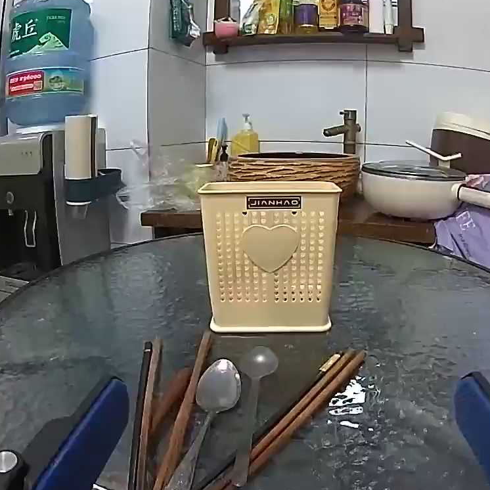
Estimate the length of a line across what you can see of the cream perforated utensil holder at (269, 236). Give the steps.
Physical size ≈ 13.2 cm
Edge pixels: (206, 257), (333, 255)
Size in pixels = √((333 - 206)² + (257 - 255)²) = 127 px
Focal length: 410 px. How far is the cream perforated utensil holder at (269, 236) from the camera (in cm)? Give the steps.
Depth = focal length × physical size / size in pixels = 410 × 13.2 / 127 = 42.6 cm
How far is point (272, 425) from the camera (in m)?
0.290
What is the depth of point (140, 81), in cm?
105.1
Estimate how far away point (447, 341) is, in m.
0.421
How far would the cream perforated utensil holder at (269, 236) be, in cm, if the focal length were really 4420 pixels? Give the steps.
Depth = focal length × physical size / size in pixels = 4420 × 13.2 / 127 = 459.4 cm
